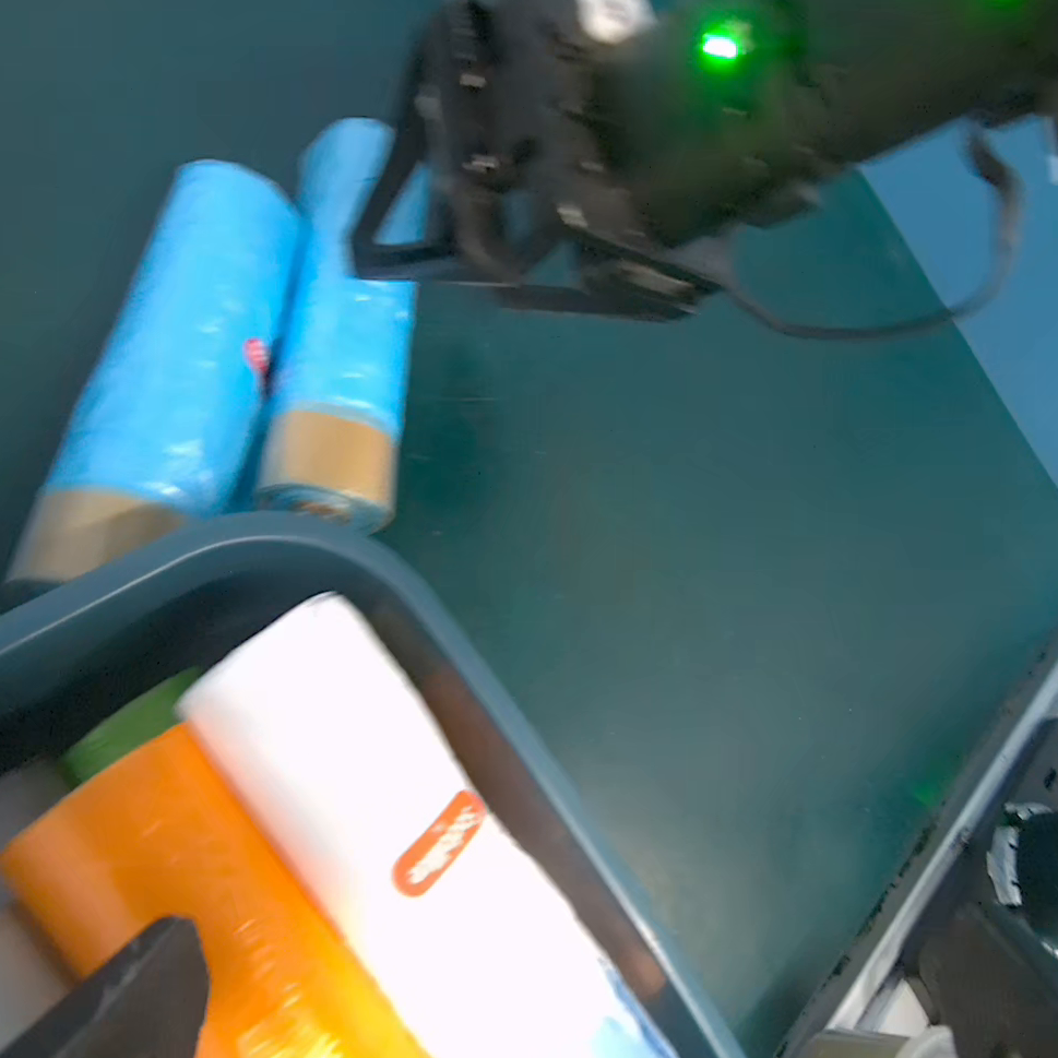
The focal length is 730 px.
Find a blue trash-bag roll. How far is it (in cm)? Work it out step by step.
Location: (330, 459)
Edges: (291, 316), (411, 331)
Span in the image = sqrt((411 - 291)**2 + (331 - 316)**2) = 121 px
Real span ~ 4.1 cm
Distance = focal length * real span / span in the image = 730 * 4.1 / 121 = 24.7 cm
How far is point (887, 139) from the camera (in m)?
0.168
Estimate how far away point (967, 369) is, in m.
0.521
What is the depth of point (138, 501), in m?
0.204
